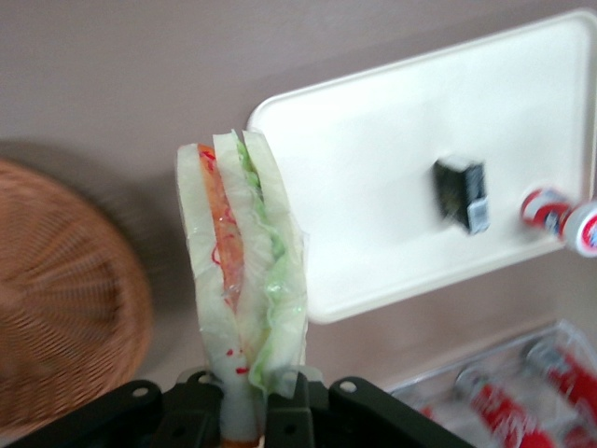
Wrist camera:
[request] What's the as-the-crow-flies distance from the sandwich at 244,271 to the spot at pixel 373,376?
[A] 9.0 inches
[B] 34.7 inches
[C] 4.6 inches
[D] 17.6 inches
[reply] D
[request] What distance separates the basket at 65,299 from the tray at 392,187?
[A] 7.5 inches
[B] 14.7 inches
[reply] B
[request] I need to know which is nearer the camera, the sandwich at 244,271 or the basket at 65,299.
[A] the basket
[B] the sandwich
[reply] B
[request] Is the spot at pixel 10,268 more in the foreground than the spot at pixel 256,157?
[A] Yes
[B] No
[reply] B
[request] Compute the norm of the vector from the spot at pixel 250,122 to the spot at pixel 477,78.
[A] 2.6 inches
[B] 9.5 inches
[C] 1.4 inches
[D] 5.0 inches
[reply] B
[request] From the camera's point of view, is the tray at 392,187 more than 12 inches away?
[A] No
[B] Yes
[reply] B
